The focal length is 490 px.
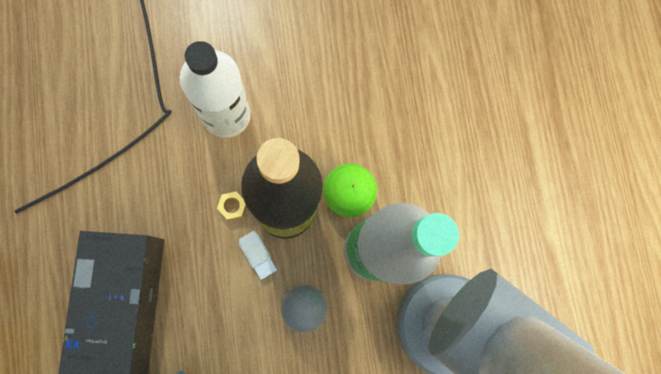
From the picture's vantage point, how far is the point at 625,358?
0.645 m

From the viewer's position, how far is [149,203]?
0.635 meters

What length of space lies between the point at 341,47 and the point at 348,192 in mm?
222

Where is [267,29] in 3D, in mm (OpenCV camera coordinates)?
(-87, -219, 685)

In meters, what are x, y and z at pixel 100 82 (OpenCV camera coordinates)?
(-0.305, -0.139, 0.656)

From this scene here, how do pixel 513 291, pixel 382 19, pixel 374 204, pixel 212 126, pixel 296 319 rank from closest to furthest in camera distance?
pixel 513 291, pixel 296 319, pixel 212 126, pixel 374 204, pixel 382 19

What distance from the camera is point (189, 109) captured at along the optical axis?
25.94 inches

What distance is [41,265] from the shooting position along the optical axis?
613mm

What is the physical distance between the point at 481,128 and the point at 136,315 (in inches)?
19.54

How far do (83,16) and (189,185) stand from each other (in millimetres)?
275

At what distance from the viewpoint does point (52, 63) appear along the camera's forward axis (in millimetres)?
656

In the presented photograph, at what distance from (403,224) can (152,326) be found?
363 millimetres

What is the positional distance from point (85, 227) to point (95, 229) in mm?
13

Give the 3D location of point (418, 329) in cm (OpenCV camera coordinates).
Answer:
(10.7, 17.3, 59.8)

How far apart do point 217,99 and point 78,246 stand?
0.228 metres

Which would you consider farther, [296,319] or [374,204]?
[374,204]

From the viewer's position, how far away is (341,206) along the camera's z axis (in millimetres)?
599

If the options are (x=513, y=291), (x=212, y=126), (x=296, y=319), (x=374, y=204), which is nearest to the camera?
(x=513, y=291)

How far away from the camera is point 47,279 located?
2.003 feet

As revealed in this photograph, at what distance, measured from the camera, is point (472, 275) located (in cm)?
64.9

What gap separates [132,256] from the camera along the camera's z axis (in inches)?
21.72

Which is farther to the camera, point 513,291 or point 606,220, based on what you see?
point 606,220

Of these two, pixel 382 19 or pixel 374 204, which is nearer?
pixel 374 204
